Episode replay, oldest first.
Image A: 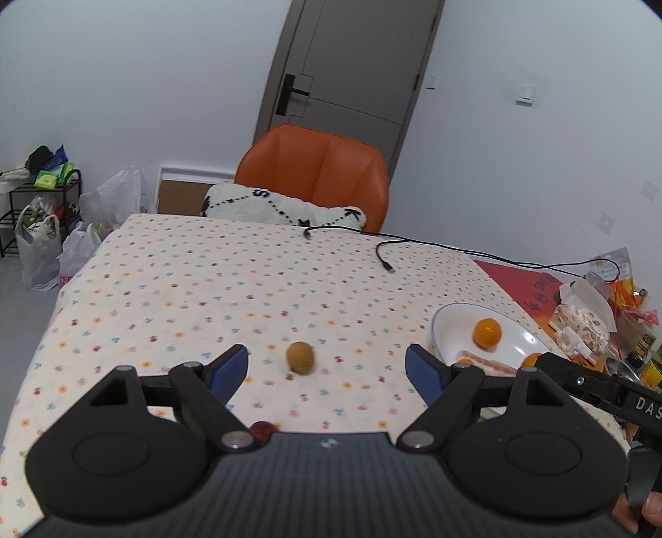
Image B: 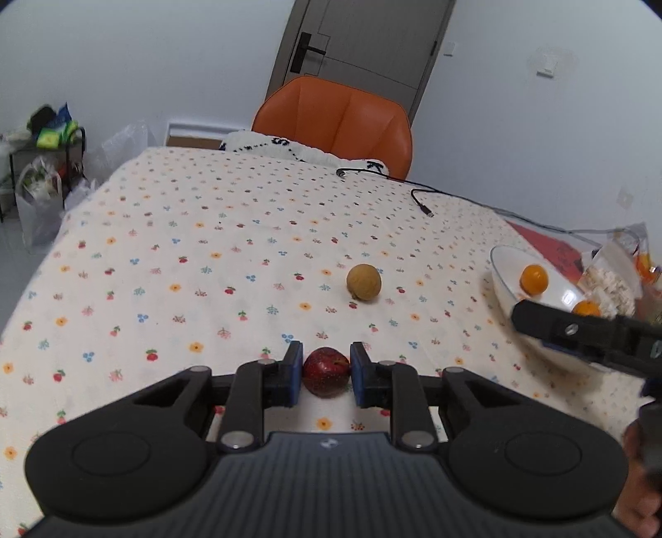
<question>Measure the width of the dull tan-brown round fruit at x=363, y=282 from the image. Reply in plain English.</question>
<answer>About 26 millimeters, judging by the image.</answer>
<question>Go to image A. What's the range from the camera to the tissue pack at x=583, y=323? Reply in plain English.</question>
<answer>Estimated at 425 millimeters.</answer>
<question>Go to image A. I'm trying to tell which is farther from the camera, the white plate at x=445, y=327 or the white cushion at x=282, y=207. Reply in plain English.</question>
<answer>The white cushion is further.</answer>
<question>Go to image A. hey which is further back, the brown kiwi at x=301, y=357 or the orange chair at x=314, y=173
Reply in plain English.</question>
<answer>The orange chair is farther.</answer>
